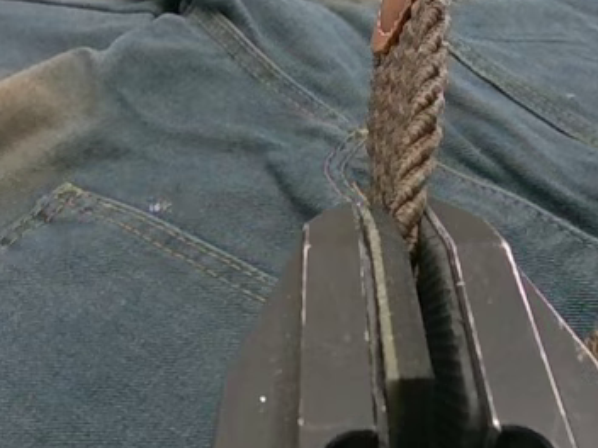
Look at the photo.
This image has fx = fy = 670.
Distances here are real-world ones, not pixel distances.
Input: How far is the spot at 513,384 located from the spot at 367,311?
Output: 16 mm
Input: How far is the spot at 255,394 located from the spot at 515,392?
A. 11 mm
B. 24 mm
Output: B. 24 mm
Input: How far is the spot at 77,362 located from the spot at 204,90?
A. 133 mm
B. 89 mm
Output: A. 133 mm
Input: is the spot at 515,392 closer than 100 mm to the camera
A. Yes
B. No
Output: A. Yes
Input: Say the depth of the spot at 204,90.
A. 159 mm
B. 529 mm
C. 964 mm
D. 290 mm
Output: D. 290 mm
Input: the depth at the spot at 77,362?
A. 50 mm
B. 100 mm
C. 202 mm
Output: C. 202 mm
